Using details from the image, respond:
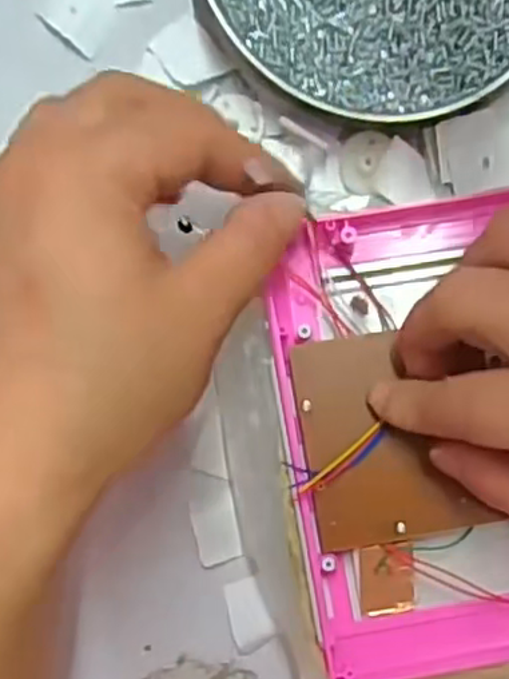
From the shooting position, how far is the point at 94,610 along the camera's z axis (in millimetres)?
312

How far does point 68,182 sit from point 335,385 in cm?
10.8

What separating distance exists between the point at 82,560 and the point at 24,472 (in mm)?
119

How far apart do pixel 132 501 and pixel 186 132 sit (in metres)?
0.144

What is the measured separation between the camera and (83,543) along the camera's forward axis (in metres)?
0.313

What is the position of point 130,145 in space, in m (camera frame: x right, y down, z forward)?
(-0.030, -0.047, 0.226)

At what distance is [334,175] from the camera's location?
1.052 ft

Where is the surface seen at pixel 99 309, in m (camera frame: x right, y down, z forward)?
(-0.037, -0.005, 0.210)

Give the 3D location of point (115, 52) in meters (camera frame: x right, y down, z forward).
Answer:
(-0.049, -0.103, 0.337)

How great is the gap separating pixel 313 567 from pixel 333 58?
18.8 cm

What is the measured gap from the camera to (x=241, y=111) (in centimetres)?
32.4

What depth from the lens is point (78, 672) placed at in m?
0.309

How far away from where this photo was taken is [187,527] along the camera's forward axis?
1.016 ft

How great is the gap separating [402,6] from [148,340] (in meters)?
0.178

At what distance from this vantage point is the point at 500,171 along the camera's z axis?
1.029 feet

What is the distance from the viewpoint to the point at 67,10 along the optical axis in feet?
1.111

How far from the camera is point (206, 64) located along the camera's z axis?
33.3 centimetres

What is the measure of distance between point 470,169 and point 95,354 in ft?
0.580
